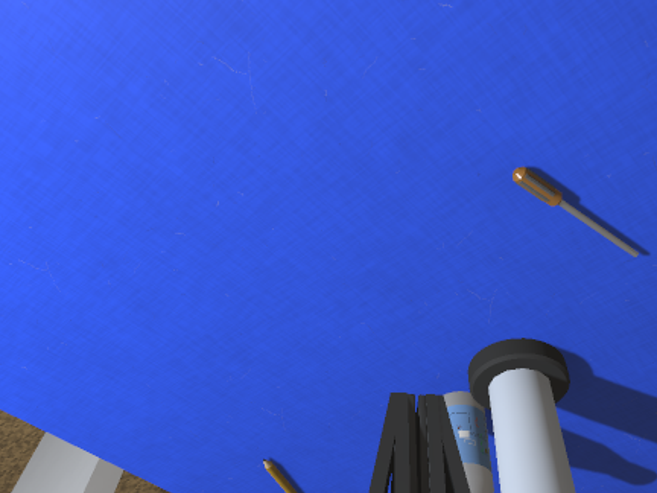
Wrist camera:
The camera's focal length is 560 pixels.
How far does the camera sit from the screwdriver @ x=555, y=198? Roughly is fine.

38cm

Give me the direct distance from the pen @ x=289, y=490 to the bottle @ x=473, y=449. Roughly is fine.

28cm

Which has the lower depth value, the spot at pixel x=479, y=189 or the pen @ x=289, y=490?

the spot at pixel x=479, y=189

